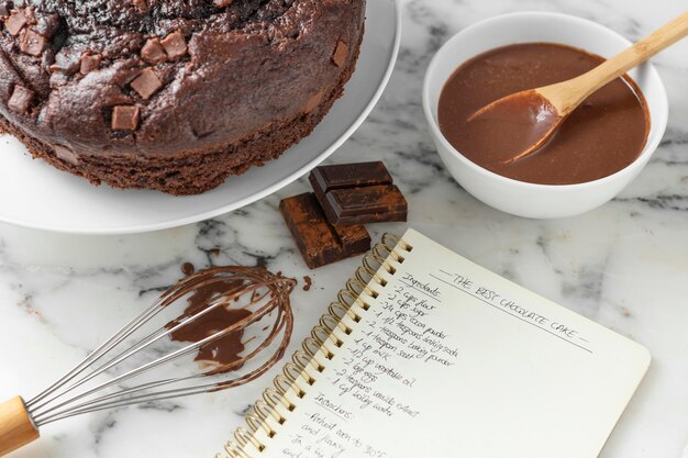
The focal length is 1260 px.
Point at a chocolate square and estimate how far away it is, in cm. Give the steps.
Location: (358, 193)
Edges: (310, 181), (407, 205)
Size in the image = √((407 - 310)² + (205 - 181)²) = 100 px
Physical size ≈ 5.2 cm
Depth = focal length · physical size / size in the image = 1260 · 5.2 / 100 = 65.5 cm
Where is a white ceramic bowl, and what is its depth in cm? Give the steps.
Location: (524, 190)
Edges: (465, 30), (612, 197)
Size in the image = √((612 - 465)² + (197 - 30)²) = 222 px
Physical size ≈ 11.6 cm
Depth = focal length · physical size / size in the image = 1260 · 11.6 / 222 = 65.8 cm
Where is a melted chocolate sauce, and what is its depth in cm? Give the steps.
Location: (506, 131)
Edges: (440, 98), (646, 137)
Size in the image = √((646 - 440)² + (137 - 98)²) = 210 px
Physical size ≈ 11.0 cm
Depth = focal length · physical size / size in the image = 1260 · 11.0 / 210 = 66.0 cm
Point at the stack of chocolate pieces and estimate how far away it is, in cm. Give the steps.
Location: (342, 211)
Edges: (296, 239), (391, 179)
Size in the image = √((391 - 296)² + (239 - 179)²) = 112 px
Physical size ≈ 5.9 cm
Depth = focal length · physical size / size in the image = 1260 · 5.9 / 112 = 66.4 cm
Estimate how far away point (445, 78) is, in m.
0.677
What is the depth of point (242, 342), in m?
0.642
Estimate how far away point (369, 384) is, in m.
0.618
